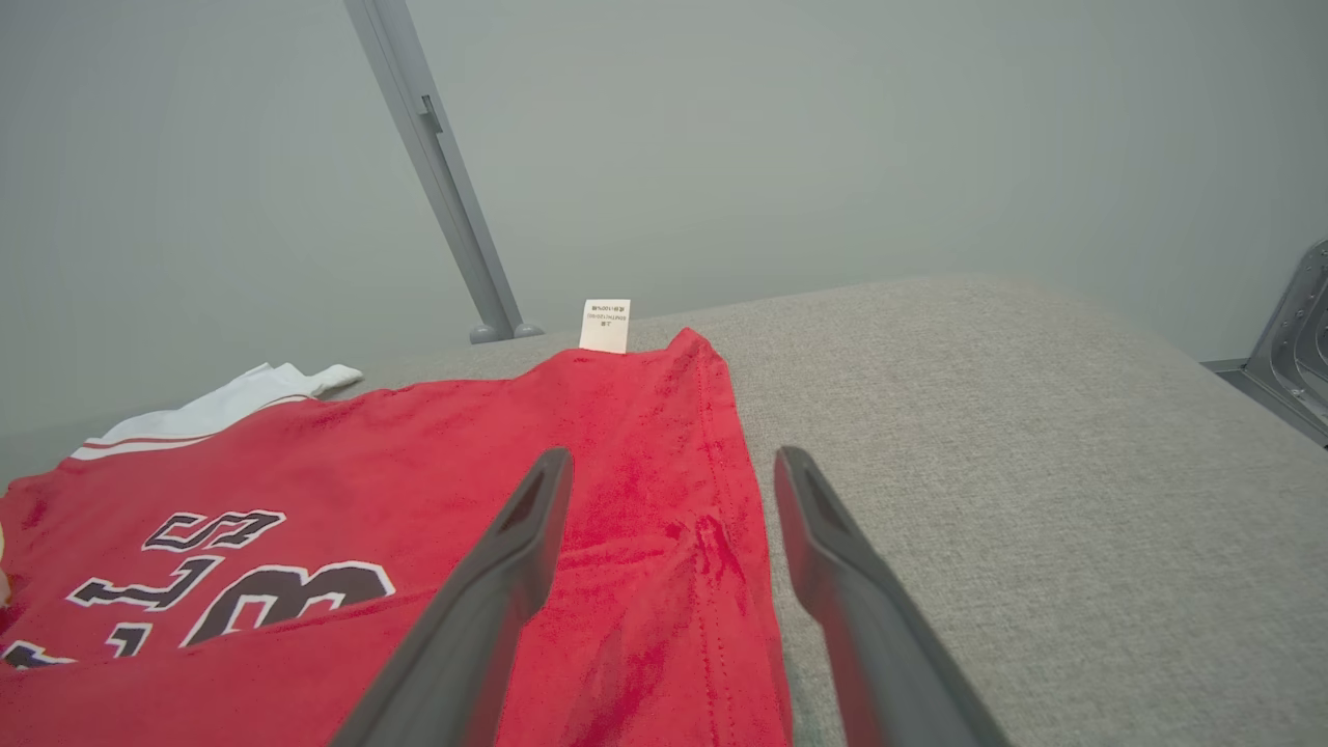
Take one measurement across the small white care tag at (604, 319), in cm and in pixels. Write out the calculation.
True size ≈ 3.0 cm
Opposite edges: (602, 351), (606, 299)
Size in the image = √((606 - 602)² + (351 - 299)²) = 52 px
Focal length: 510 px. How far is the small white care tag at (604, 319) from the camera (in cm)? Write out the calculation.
Distance from the camera = focal length · true size / size in the image = 510 · 3.0 / 52 = 29.4 cm
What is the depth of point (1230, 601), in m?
0.144
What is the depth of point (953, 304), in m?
0.311
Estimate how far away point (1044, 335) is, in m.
0.269
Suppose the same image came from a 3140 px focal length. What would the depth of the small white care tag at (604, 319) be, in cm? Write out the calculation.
Distance from the camera = focal length · true size / size in the image = 3140 · 3.0 / 52 = 181.2 cm
